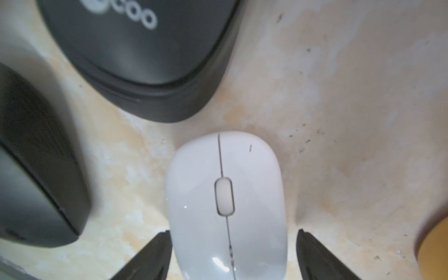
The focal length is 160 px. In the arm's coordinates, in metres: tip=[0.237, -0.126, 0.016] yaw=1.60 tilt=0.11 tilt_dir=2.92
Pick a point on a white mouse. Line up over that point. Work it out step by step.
White mouse: at (226, 198)
Where the gripper would land: (228, 227)
Gap right in the picture ≈ -0.001 m
Gap up in the picture ≈ 0.036 m
Picture right, in the arm's axes = (cos(yaw), sin(yaw)) = (cos(1.60), sin(1.60)) = (-0.029, 1.000)
Picture up, in the arm's axes = (-sin(yaw), cos(yaw)) = (-1.000, -0.029)
Move = gap right · picture right + gap up · picture up = -0.001 · (-0.029, 1.000) + 0.036 · (-1.000, -0.029) = (-0.036, -0.002) m
Goal = tip + move = (0.237, -0.126) + (-0.036, -0.002) = (0.201, -0.128) m
Length of the move = √((-0.036)² + (-0.002)²) = 0.036 m
Lined up to begin with (within 0.02 m)? 0.036 ≥ 0.02, so no
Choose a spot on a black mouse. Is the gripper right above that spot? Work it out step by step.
Black mouse: at (44, 190)
Where the gripper would land: (228, 227)
Gap right in the picture ≈ -0.087 m
Gap up in the picture ≈ 0.038 m
Picture right, in the arm's axes = (cos(yaw), sin(yaw)) = (cos(1.60), sin(1.60)) = (-0.029, 1.000)
Picture up, in the arm's axes = (-sin(yaw), cos(yaw)) = (-1.000, -0.029)
Move = gap right · picture right + gap up · picture up = -0.087 · (-0.029, 1.000) + 0.038 · (-1.000, -0.029) = (-0.035, -0.088) m
Goal = tip + move = (0.237, -0.126) + (-0.035, -0.088) = (0.202, -0.214) m
Length of the move = √((-0.035)² + (-0.088)²) = 0.095 m
Lined up (within 0.02 m)? 0.095 ≥ 0.02, so no
